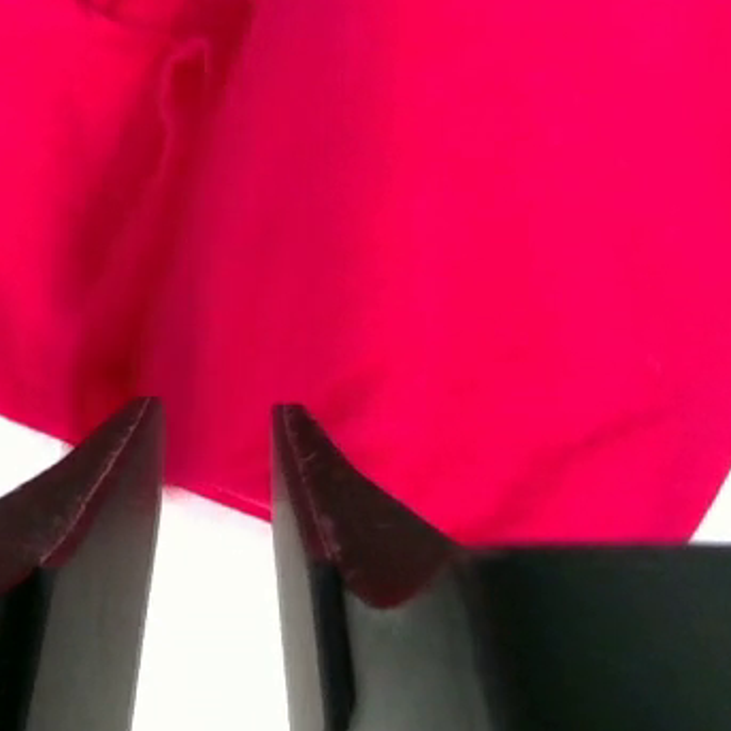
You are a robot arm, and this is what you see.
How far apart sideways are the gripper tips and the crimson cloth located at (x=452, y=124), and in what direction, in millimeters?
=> right by 60 mm
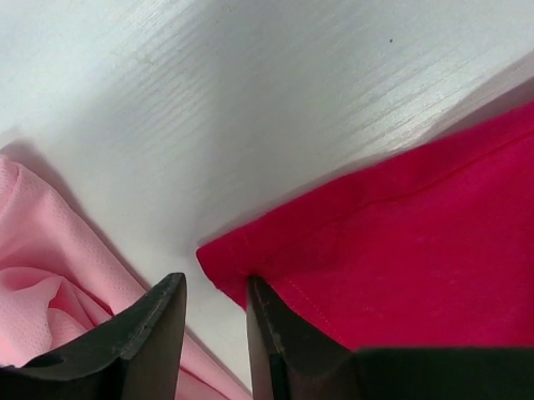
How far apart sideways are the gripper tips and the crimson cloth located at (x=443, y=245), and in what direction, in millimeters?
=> right by 73 mm
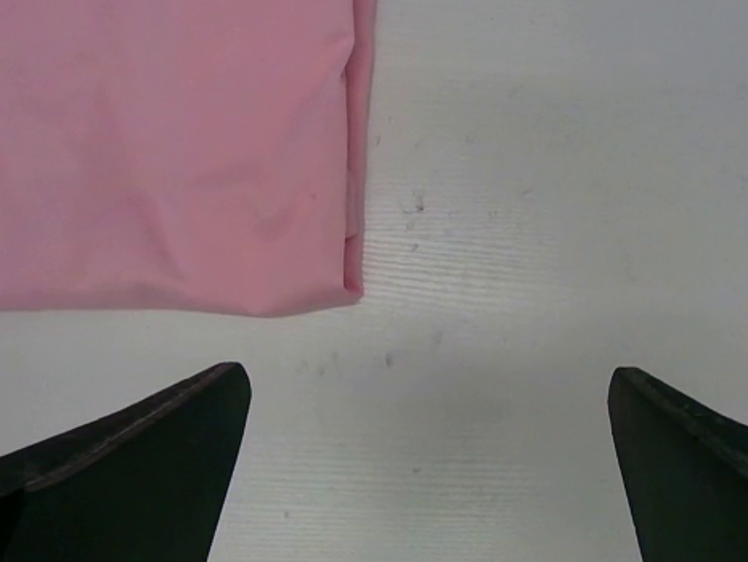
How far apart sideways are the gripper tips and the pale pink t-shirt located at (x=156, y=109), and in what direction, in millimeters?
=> left by 148 mm
